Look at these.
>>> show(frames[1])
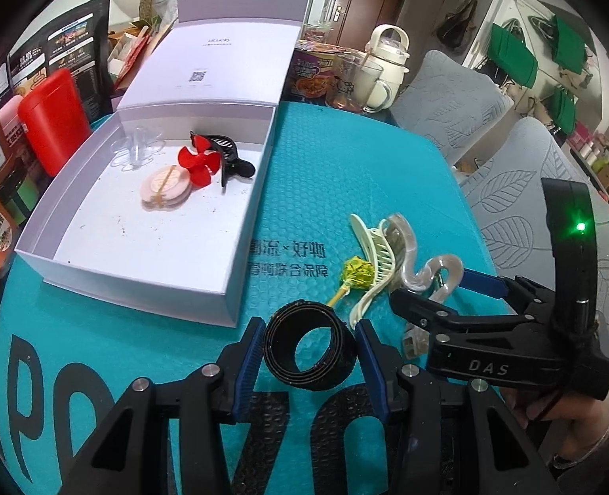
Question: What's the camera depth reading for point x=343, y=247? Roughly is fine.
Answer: Roughly 22 centimetres.

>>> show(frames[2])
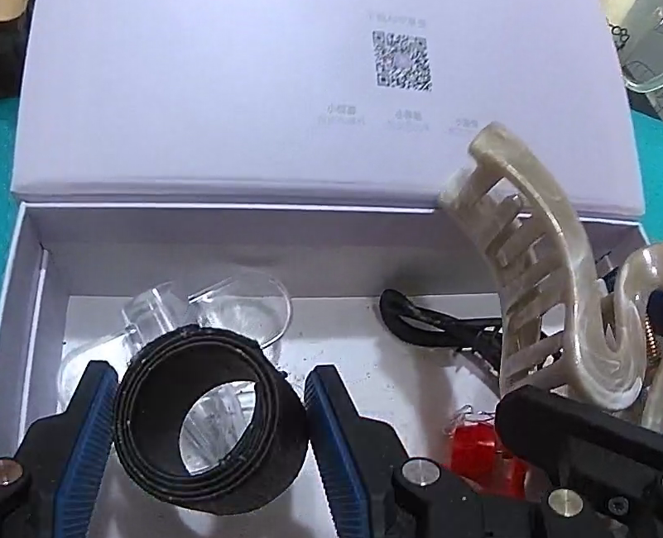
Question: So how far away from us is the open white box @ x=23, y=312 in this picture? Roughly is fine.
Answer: Roughly 11 centimetres from the viewpoint.

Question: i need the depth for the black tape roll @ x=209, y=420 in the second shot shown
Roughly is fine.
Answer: Maybe 15 centimetres.

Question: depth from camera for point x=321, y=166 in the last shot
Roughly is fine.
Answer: That's 14 centimetres.

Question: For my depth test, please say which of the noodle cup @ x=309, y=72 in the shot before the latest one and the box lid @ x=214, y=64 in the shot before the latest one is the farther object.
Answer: The noodle cup, it's more distant.

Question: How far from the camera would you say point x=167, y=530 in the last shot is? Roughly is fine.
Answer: Estimated at 13 centimetres.

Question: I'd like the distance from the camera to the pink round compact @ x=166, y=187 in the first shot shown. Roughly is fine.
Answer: Looks like 20 centimetres.

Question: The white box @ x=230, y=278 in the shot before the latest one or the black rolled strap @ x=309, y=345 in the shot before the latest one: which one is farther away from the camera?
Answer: The black rolled strap is further.

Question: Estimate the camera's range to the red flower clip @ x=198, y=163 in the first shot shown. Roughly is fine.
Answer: That's 22 centimetres.

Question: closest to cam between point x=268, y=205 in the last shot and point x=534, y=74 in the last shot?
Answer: Pretty sure it's point x=268, y=205 in the last shot.

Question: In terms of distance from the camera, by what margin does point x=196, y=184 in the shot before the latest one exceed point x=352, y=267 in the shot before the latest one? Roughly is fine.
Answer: The gap is 4 centimetres.

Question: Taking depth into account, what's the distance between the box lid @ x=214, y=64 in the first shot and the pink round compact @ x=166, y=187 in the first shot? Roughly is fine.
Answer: Estimated: 18 centimetres.

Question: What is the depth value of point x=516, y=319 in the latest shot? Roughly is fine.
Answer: It's about 13 centimetres away.

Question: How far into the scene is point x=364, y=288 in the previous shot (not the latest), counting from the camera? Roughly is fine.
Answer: Depth: 19 centimetres.

